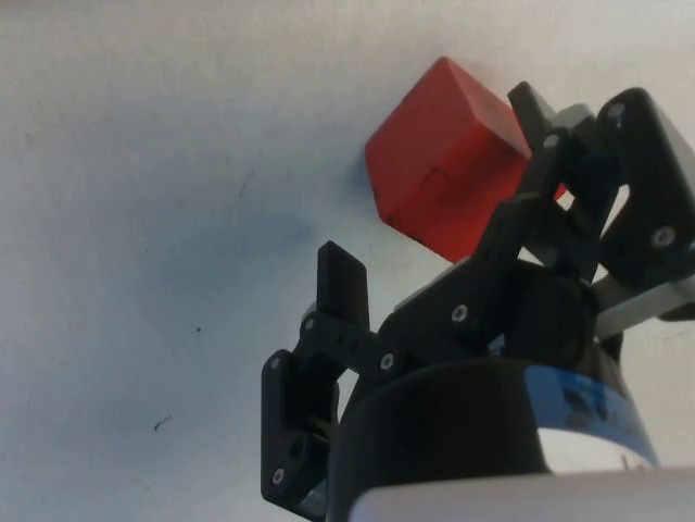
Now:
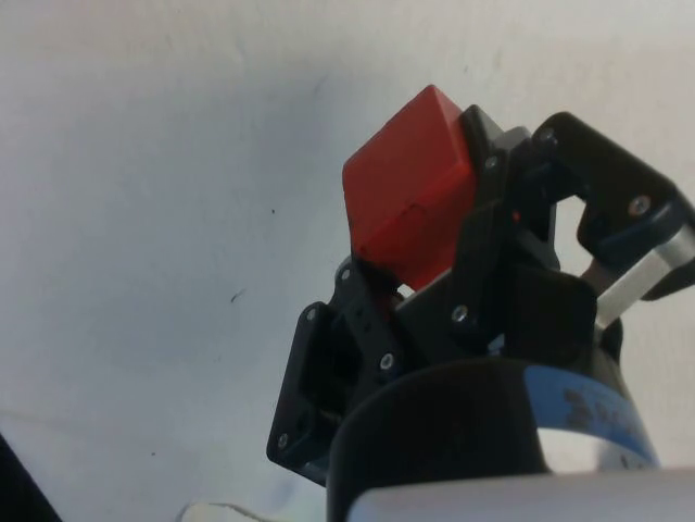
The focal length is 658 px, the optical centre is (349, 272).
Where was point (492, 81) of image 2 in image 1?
hidden
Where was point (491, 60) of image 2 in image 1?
hidden
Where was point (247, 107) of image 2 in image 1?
[150, 216]
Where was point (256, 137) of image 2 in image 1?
[167, 250]
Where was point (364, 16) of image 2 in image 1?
[299, 100]
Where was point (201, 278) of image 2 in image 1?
[113, 408]
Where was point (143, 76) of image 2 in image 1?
[0, 188]
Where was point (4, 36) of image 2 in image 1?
out of view
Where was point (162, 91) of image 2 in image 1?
[29, 205]
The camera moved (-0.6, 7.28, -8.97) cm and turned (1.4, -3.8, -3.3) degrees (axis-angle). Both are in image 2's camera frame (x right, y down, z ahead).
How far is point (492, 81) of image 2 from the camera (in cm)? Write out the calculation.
In image 1: hidden, so can't triangulate
Depth by eye ≈ 37.0 cm
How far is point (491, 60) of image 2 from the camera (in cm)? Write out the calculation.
In image 1: hidden, so can't triangulate
Depth by eye ≈ 36.2 cm
